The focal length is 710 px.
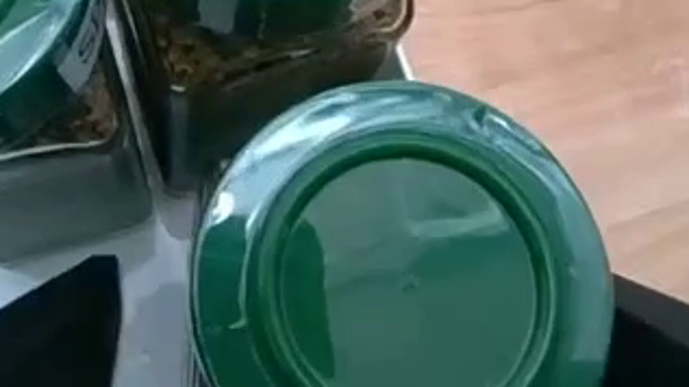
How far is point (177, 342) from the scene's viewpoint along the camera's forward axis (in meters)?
0.169

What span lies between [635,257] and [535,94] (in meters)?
0.052

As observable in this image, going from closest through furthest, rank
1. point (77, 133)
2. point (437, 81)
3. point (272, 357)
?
1. point (272, 357)
2. point (77, 133)
3. point (437, 81)

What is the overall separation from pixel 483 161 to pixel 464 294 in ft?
0.046

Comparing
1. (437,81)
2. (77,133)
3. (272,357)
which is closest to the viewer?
(272,357)

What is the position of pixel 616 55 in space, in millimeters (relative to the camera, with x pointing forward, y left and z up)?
(216, -79, 41)

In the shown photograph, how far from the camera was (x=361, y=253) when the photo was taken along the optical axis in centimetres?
7.3

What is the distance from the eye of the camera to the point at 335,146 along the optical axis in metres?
0.074

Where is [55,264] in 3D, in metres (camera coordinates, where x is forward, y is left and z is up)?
(0.167, 0.071, -0.018)

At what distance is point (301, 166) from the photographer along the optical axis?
0.073m

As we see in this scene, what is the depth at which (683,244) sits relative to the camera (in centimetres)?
21.0

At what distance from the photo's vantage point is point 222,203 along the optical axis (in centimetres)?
7.2

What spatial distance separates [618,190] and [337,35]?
5.52 inches

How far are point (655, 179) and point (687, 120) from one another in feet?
0.071

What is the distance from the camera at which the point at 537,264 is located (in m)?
0.077

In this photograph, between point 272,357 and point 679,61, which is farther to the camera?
point 679,61

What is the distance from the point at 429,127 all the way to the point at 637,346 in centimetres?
3.4

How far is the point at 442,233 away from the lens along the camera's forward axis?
75 millimetres

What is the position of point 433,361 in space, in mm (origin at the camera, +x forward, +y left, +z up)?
(73, -9, -17)

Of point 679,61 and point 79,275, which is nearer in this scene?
point 79,275

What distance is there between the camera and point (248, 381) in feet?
0.230

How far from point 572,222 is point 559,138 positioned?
13.5 cm

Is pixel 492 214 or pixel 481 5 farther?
pixel 481 5
